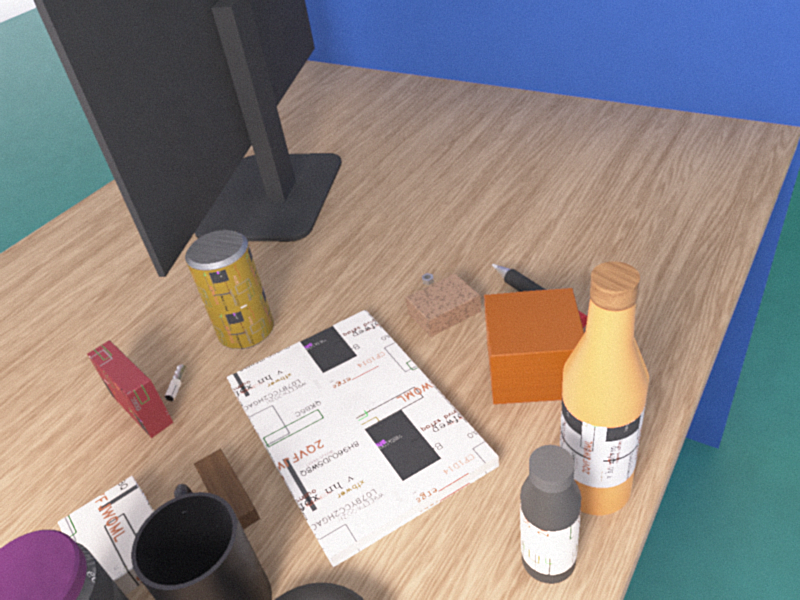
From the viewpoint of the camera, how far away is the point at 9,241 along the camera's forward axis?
8.009 feet

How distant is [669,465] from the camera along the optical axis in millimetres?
599

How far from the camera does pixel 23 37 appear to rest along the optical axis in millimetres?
4211

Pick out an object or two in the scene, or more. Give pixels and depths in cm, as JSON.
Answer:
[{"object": "battery", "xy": [175, 383], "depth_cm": 73.5}, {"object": "monitor", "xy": [195, 113], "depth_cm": 78.3}]

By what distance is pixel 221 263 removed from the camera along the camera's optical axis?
69.8 cm

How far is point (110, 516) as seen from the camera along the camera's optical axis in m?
0.600

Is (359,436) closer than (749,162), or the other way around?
(359,436)

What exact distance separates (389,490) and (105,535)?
243mm

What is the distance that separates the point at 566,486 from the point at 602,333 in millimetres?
105

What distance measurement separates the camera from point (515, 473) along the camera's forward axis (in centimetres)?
61.1

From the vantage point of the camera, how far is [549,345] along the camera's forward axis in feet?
2.061

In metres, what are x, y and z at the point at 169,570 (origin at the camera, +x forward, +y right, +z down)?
(0.534, -0.177, 0.208)

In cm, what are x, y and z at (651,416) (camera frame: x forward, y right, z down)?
(63.9, 23.2, 10.7)

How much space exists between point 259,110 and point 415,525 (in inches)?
22.25

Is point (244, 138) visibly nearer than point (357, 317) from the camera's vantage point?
No

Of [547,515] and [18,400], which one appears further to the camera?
[18,400]

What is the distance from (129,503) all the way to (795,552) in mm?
1203

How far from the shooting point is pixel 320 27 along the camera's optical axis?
4.357 ft
